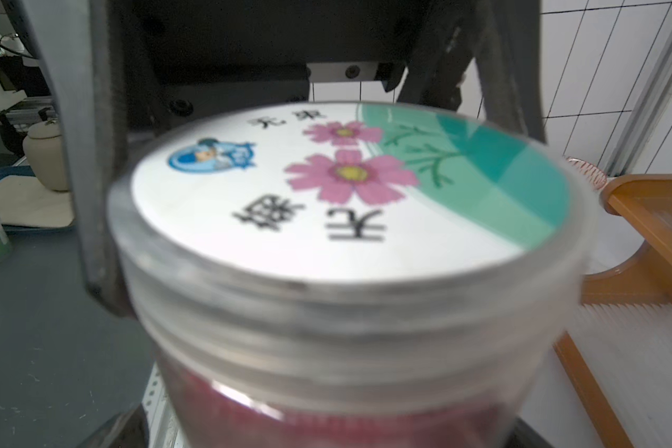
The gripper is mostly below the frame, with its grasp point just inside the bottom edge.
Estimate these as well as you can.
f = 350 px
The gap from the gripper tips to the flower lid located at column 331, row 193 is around 7.0 cm.
